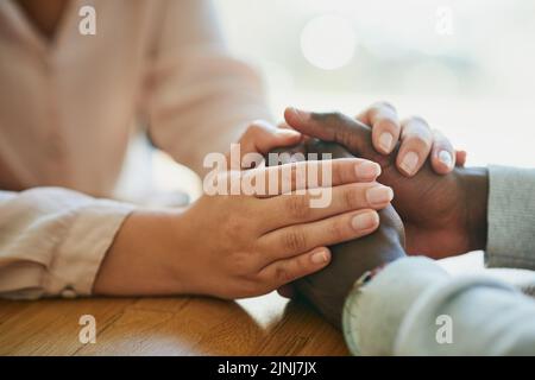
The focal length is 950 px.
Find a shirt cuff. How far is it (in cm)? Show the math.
Position in the image: (386, 304)
Edges: (348, 346), (429, 259)
Apparent size = sqrt((429 - 348)**2 + (346 - 259)**2) = 119 px
Physical size ~ 8.0 cm
Distance = focal length * physical size / apparent size = 950 * 8.0 / 119 = 63.9 cm
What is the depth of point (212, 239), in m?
0.778
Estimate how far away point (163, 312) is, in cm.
78.0
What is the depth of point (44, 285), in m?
0.808
